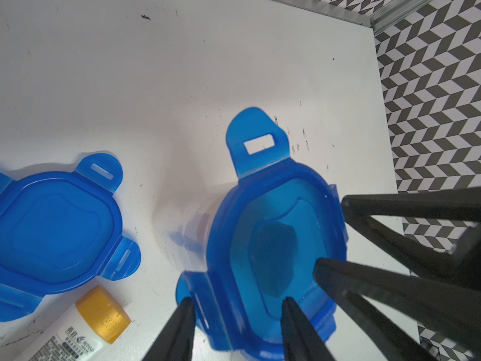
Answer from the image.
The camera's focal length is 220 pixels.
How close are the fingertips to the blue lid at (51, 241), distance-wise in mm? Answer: 158 millimetres
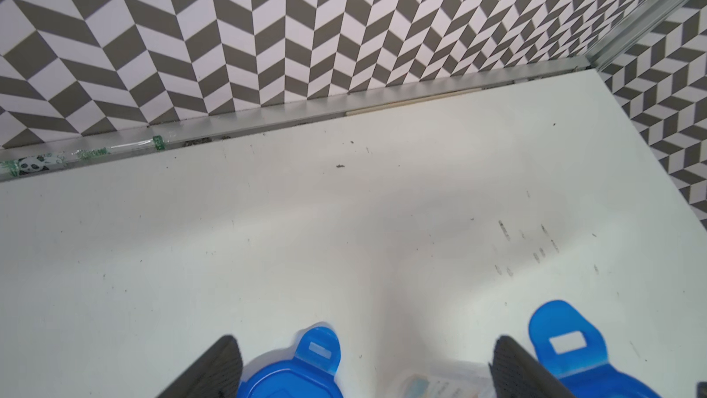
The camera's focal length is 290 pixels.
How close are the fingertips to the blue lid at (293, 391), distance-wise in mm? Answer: 153 millimetres
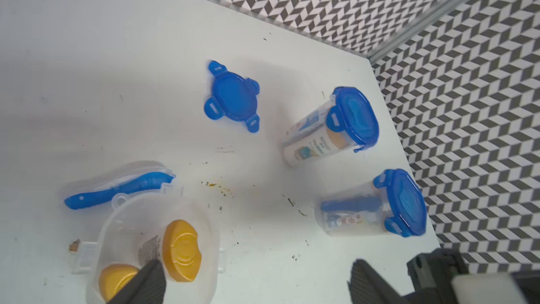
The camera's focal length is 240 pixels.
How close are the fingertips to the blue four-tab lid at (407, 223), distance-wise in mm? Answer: 298 millimetres
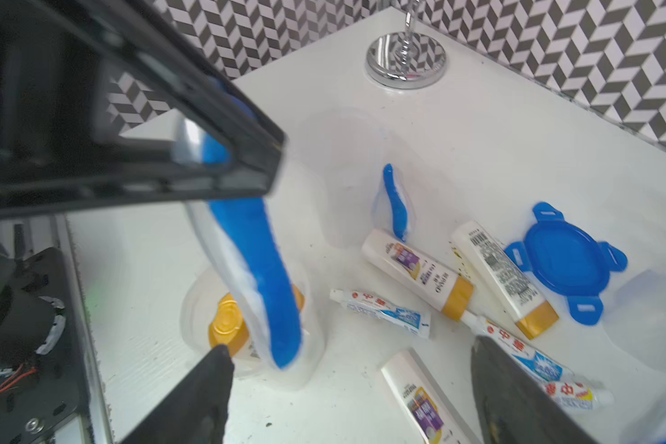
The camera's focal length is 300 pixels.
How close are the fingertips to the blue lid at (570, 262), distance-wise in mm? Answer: 348 millimetres
